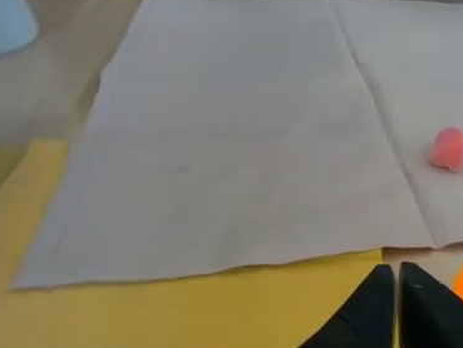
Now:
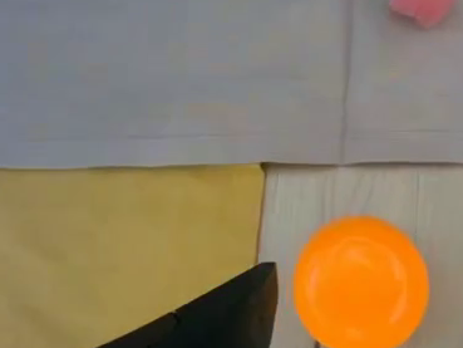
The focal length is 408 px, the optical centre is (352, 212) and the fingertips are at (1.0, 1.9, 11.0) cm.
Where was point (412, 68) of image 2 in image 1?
[457, 192]
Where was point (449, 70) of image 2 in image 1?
out of view
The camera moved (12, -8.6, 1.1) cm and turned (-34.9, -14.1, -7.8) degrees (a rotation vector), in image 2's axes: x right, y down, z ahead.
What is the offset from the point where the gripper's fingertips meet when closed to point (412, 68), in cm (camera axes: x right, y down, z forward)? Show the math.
Same point in image 1: (457, 192)
Lens distortion: small
With the camera's turn undone = (457, 192) rotated by (34.9, 14.1, 7.8) degrees = (648, -94)
Disparity in x = 648 − 412 = 236 px
Pixels from centre = 648 − 352 = 296 px
Depth = (focal length × move right − pixels from centre × move ahead) ÷ disparity = (408 × 12 − 296 × 1.1) ÷ 236 = (4896 − 325.6) ÷ 236 = 4570.4 ÷ 236 = 19.4 cm
Right of the camera = (x − centre x) × depth ÷ focal length = (412 − 352) × 19.4 ÷ 408 = 2.9 cm
Down from the camera = (y − centre y) × depth ÷ focal length = (68 − 212) × 19.4 ÷ 408 = -6.8 cm
Offset = (right, down, depth) − fingertips = (2.9, -6.8, 19.4) − (1.0, 1.9, 11.0) = (1.9, -8.7, 8.4) cm
Would closing now pinch that exact spot? no
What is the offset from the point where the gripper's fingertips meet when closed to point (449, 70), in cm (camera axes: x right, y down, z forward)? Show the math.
Same point in image 1: out of view, so can't triangulate
Depth ≈ 19.3 cm
Right of the camera = (x − centre x) × depth ÷ focal length = (449 − 352) × 19.3 ÷ 408 = 4.6 cm
Down from the camera = (y − centre y) × depth ÷ focal length = (70 − 212) × 19.3 ÷ 408 = -6.7 cm
Offset = (right, down, depth) − fingertips = (4.6, -6.7, 19.3) − (1.0, 1.9, 11.0) = (3.6, -8.6, 8.3) cm
Would closing now pinch that exact spot? no
